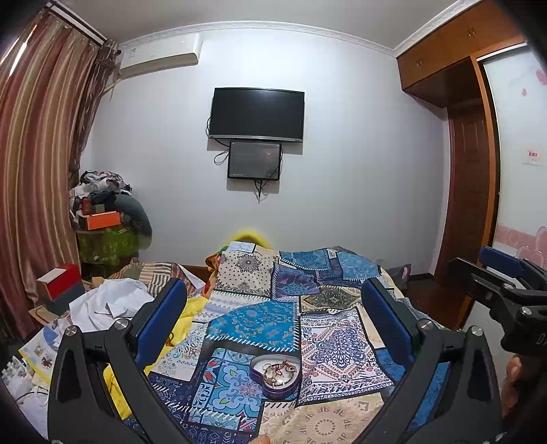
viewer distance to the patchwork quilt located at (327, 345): 0.40 meters
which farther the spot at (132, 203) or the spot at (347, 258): the spot at (132, 203)
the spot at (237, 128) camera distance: 1.51 meters
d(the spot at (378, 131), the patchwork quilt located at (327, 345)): 1.88 meters
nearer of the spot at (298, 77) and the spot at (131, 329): the spot at (131, 329)
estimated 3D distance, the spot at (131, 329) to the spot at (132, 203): 1.71 meters
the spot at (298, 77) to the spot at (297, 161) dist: 0.78 meters
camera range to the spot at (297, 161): 1.66 meters
